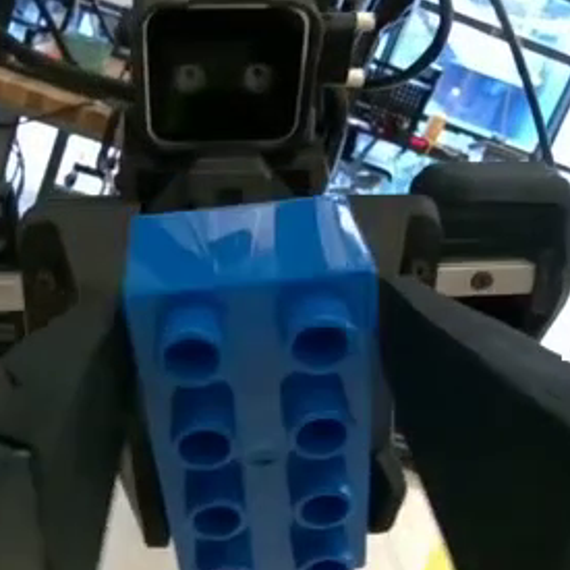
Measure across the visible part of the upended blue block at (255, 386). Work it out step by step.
Real size ≈ 3.3 cm
Endpoints: (141, 386), (372, 386)
Size in pixels = 372 − 141 = 231 px
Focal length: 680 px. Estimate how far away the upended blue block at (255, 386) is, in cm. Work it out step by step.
Distance = focal length × real size ÷ size in pixels = 680 × 3.3 ÷ 231 = 9.7 cm
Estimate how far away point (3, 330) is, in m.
0.199
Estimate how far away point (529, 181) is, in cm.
18.2
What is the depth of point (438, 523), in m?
0.088
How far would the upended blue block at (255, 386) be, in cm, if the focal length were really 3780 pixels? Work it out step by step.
Distance = focal length × real size ÷ size in pixels = 3780 × 3.3 ÷ 231 = 54.0 cm
